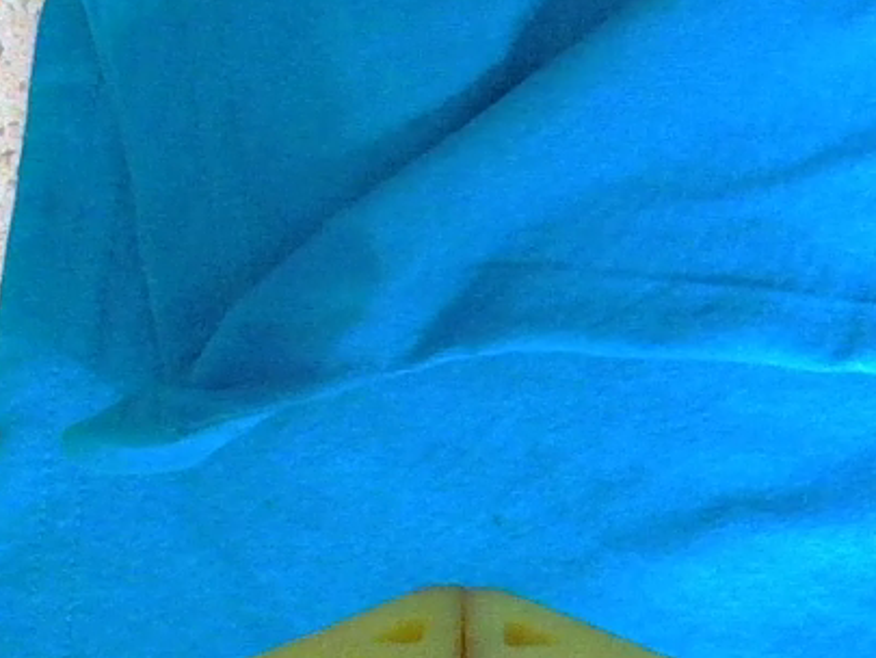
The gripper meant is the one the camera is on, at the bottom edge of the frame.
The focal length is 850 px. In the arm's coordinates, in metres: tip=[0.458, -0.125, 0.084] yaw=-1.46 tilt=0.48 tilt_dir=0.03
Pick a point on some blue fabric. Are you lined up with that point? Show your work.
Blue fabric: pixel (613, 230)
Going straight down, the gripper lands at: (450, 509)
Error right in the image ≈ 0.031 m
Error up in the image ≈ 0.053 m
Image right, in the arm's axes = (cos(yaw), sin(yaw)) = (cos(-1.46), sin(-1.46)) = (0.111, -0.994)
Image up, in the arm's axes = (-sin(yaw), cos(yaw)) = (0.994, 0.111)
Move = error right * image right + error up * image up = 0.031 * (0.111, -0.994) + 0.053 * (0.994, 0.111) = (0.056, -0.025) m
Goal = tip + move = (0.458, -0.125) + (0.056, -0.025) = (0.514, -0.150) m
Distance to move = sqrt(0.056^2 + (-0.025)^2) = 0.061 m
Lined up (within 0.02 m)? 0.061 >= 0.02, so no
